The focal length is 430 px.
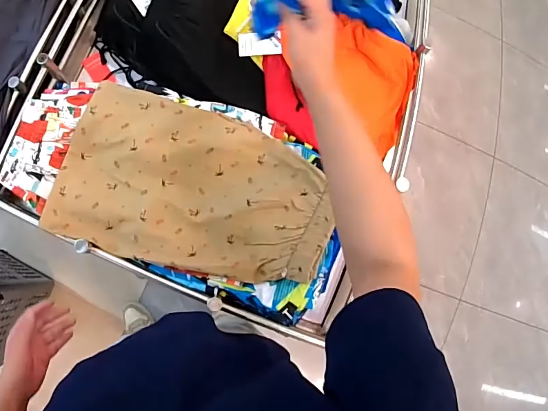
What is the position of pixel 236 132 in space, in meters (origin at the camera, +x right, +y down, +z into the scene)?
(-0.064, -0.125, 0.725)

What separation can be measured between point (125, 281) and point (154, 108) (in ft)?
3.141

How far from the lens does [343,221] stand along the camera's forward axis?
1.584 ft

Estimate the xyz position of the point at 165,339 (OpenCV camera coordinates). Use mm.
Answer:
(-136, 186, 550)

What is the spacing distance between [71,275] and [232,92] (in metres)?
1.028

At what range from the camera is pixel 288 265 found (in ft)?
2.276

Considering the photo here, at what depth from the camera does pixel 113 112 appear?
68.1 centimetres

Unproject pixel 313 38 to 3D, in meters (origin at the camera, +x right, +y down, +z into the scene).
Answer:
(0.052, -0.180, 0.449)

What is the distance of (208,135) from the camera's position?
27.94 inches

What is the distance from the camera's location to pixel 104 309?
53.00 inches

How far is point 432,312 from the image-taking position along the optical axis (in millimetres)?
1580

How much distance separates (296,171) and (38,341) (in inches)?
19.67

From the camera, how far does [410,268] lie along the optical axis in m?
0.449

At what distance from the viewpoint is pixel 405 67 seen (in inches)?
32.30

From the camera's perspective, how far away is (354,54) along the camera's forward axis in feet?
2.699

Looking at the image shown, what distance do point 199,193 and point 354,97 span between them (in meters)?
0.371

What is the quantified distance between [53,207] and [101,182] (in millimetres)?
96
